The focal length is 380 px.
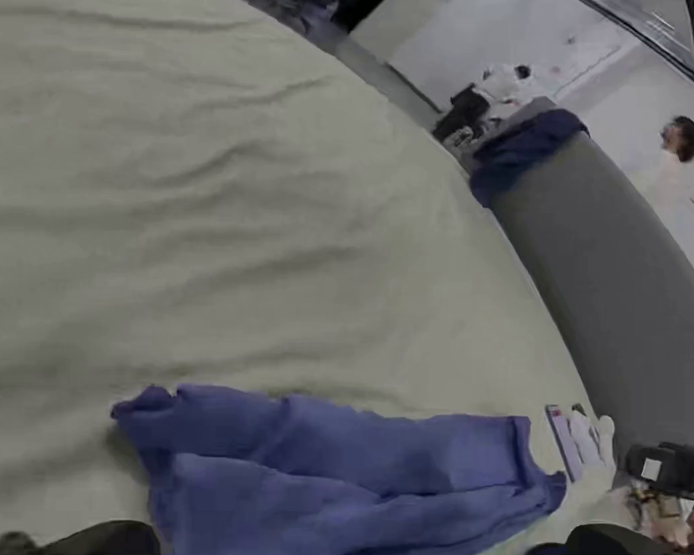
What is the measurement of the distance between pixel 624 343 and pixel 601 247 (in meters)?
0.332

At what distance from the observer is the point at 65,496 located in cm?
12.3

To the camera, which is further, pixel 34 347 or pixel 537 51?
pixel 537 51

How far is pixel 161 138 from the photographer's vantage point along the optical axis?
0.324 metres

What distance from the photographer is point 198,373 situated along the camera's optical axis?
21.4 centimetres

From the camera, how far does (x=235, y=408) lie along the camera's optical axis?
0.193 metres

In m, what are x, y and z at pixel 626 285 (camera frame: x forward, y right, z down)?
(0.984, 0.872, -0.011)

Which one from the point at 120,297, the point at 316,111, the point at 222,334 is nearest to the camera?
the point at 120,297

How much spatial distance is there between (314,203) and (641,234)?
112.4cm

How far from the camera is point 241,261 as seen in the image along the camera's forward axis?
299 millimetres

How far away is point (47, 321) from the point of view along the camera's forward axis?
0.548 ft

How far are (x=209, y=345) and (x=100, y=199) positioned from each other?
0.451 feet

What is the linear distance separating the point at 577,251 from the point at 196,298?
1.268 metres

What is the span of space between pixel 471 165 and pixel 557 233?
0.530 metres

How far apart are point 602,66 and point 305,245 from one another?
28.932ft

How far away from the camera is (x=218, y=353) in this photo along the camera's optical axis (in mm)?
232

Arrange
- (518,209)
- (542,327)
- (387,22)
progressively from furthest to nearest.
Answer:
(387,22) → (518,209) → (542,327)

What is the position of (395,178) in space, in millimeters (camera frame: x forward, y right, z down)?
(690, 87, -185)

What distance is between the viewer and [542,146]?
1.293 metres

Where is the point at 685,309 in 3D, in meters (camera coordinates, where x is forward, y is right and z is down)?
(0.820, 0.988, 0.047)

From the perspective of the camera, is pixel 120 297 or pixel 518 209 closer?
pixel 120 297

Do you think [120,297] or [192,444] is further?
[120,297]

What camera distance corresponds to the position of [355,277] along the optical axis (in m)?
0.400
